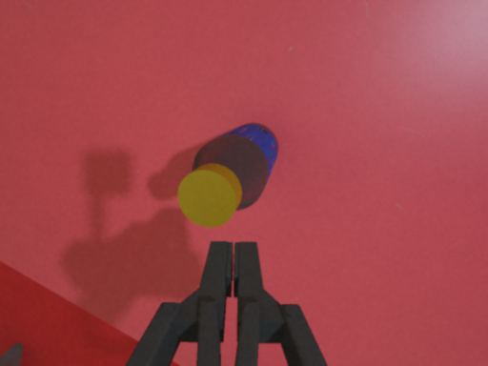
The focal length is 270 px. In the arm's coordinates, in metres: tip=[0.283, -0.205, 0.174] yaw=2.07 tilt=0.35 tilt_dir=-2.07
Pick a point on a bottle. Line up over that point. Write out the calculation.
Bottle: pixel (219, 184)
Going straight down, the gripper lands at: (267, 175)
Error right in the picture ~ -0.007 m
Error up in the picture ~ 0.035 m, after correcting for the viewing angle (in raw pixels, the point is below the landing spot)
Picture right, in the arm's axes = (cos(yaw), sin(yaw)) = (cos(2.07), sin(2.07)) = (-0.479, 0.878)
Picture up, in the arm's axes = (-sin(yaw), cos(yaw)) = (-0.878, -0.479)
Move = error right * picture right + error up * picture up = -0.007 * (-0.479, 0.878) + 0.035 * (-0.878, -0.479) = (-0.027, -0.023) m
New position = tip + move = (0.283, -0.205) + (-0.027, -0.023) = (0.256, -0.228) m
Distance to move = sqrt((-0.027)**2 + (-0.023)**2) = 0.035 m
Lined up to begin with (within 0.02 m)? 0.035 >= 0.02, so no
